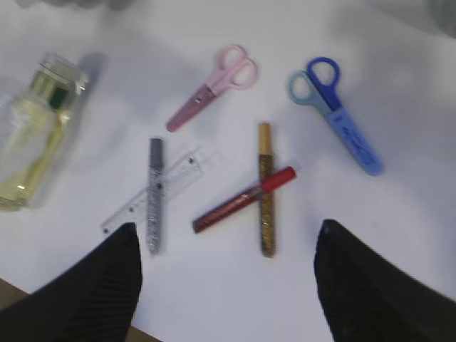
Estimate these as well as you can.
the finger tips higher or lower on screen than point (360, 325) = higher
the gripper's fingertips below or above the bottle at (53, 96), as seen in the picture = below
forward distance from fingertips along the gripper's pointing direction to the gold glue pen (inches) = 8
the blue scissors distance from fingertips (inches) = 10
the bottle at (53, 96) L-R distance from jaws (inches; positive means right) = -8
